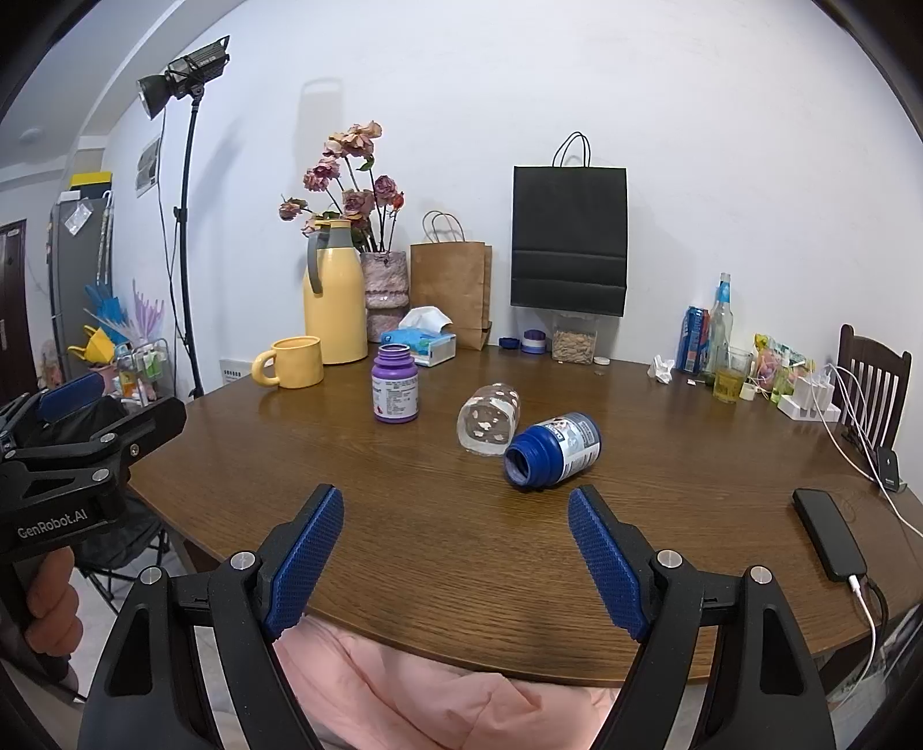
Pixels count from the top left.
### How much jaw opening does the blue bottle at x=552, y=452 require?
0.063 m.

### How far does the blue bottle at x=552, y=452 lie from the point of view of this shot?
0.321 m.

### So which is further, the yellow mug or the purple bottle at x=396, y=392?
The yellow mug.

